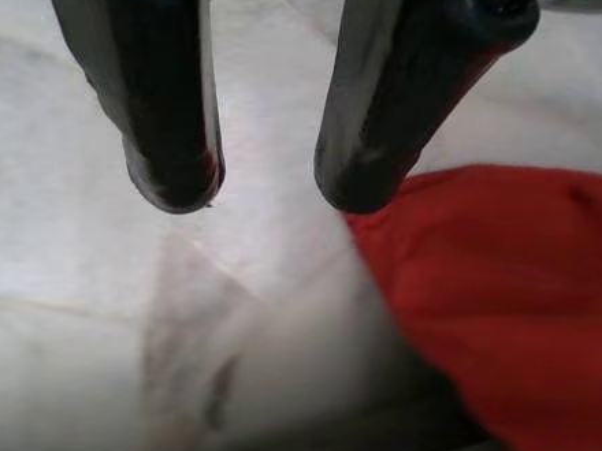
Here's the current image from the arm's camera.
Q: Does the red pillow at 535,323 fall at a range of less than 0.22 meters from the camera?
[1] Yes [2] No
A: [2]
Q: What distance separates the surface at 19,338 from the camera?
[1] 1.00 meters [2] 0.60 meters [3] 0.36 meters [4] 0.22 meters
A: [2]
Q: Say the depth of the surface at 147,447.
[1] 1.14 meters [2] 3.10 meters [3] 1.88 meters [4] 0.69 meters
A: [4]
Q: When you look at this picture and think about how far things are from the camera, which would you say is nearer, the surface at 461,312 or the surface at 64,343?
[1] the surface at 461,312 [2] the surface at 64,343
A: [1]
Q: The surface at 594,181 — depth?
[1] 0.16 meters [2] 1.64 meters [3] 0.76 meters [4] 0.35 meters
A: [3]
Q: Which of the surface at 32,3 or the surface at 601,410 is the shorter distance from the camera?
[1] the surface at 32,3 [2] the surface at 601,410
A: [2]
